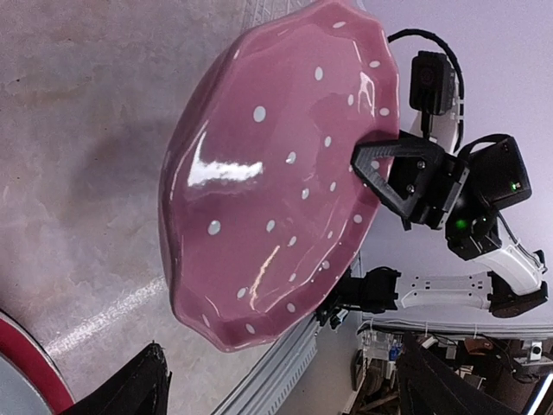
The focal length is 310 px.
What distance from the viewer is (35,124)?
0.546 ft

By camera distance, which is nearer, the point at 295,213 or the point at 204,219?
the point at 204,219

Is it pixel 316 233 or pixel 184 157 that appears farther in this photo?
pixel 316 233

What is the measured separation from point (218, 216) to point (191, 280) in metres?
0.030

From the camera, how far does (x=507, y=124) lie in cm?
54.5

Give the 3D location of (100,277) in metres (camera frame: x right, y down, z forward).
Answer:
(-0.144, 0.057, 0.216)

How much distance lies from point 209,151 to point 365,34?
10.4 cm

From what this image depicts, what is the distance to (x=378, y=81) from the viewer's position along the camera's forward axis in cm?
17.4

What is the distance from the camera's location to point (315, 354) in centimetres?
58.2

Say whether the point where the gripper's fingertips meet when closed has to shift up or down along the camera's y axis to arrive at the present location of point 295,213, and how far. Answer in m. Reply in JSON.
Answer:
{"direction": "up", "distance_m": 0.048}

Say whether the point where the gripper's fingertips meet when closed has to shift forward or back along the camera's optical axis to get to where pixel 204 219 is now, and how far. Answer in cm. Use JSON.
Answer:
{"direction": "forward", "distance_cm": 2.7}

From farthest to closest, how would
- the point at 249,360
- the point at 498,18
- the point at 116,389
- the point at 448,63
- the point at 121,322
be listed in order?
the point at 498,18
the point at 249,360
the point at 121,322
the point at 448,63
the point at 116,389

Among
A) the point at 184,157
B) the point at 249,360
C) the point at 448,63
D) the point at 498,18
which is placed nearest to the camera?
the point at 184,157

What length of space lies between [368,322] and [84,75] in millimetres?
911

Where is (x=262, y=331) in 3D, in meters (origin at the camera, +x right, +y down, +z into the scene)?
(-0.009, 0.072, 0.168)

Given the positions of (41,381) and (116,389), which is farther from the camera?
(41,381)

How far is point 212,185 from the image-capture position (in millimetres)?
120

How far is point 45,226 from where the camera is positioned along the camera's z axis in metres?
0.177

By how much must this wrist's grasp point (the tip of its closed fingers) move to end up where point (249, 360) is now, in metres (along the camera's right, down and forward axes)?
(-0.041, 0.163, 0.297)

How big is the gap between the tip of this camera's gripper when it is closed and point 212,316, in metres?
0.055

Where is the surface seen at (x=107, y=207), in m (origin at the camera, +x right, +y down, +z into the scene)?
(-0.139, 0.000, 0.225)

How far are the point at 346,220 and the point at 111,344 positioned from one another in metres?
0.222

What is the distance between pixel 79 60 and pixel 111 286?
19.0cm

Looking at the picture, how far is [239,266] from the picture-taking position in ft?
0.494

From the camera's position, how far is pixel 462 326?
2.349ft

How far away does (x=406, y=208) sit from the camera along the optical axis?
23.1 centimetres

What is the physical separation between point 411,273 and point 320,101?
747 millimetres
